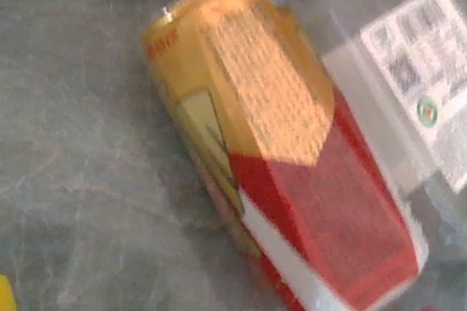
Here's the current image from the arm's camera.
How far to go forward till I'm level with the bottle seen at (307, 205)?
About 9.7 centimetres.
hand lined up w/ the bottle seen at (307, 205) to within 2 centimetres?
no
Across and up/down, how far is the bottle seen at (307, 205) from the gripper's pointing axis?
0.7 centimetres right, 5.9 centimetres down.
